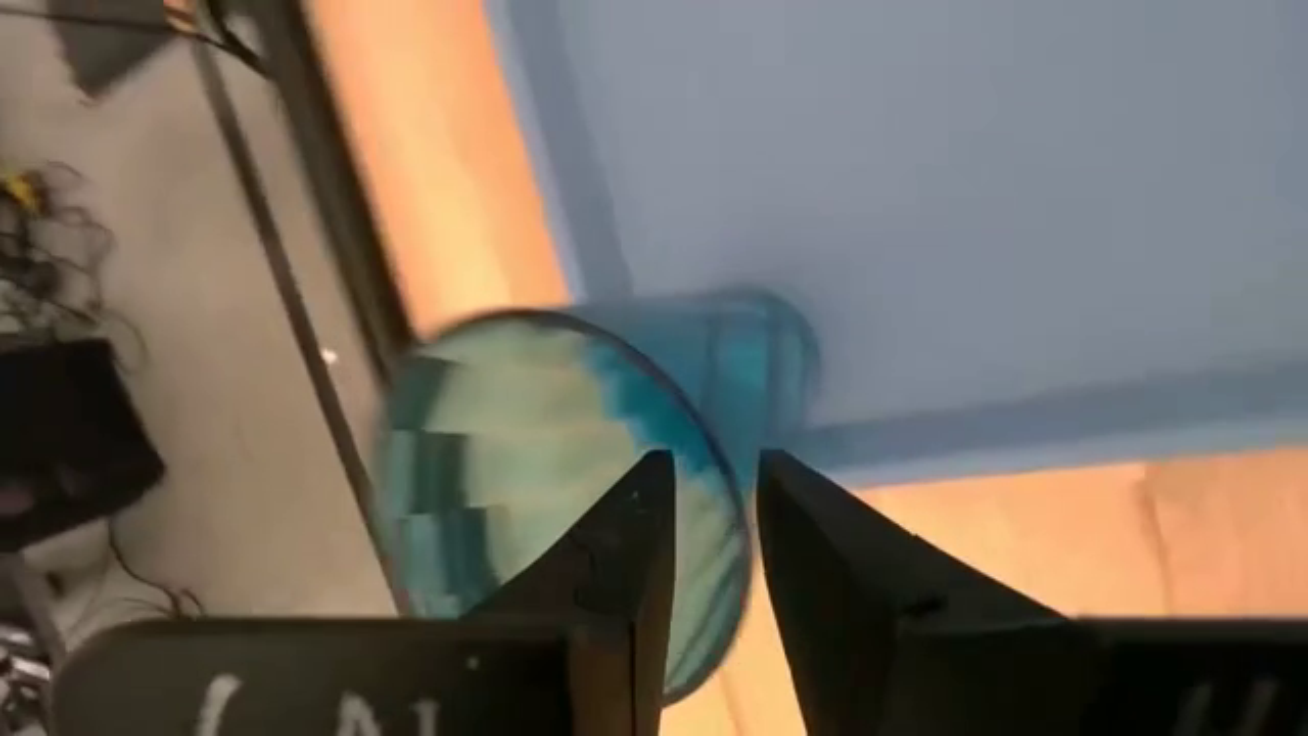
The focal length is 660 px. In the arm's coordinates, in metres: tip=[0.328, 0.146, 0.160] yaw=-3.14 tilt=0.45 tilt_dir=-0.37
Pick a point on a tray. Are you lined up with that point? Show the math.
Tray: at (996, 174)
Spot straight below the gripper: (855, 354)
Error right in the image ~ 0.042 m
Error up in the image ~ 0.062 m
Image right, in the arm's axes = (cos(yaw), sin(yaw)) = (cos(-3.14), sin(-3.14)) = (-1.000, -0.002)
Image up, in the arm's axes = (-sin(yaw), cos(yaw)) = (0.002, -1.000)
Move = error right * image right + error up * image up = 0.042 * (-1.000, -0.002) + 0.062 * (0.002, -1.000) = (-0.042, -0.062) m
Target = tip + move = (0.328, 0.146) + (-0.042, -0.062) = (0.286, 0.084) m
Distance to move = sqrt((-0.042)**2 + (-0.062)**2) = 0.075 m
Lined up (within 0.02 m)? 0.075 >= 0.02, so no
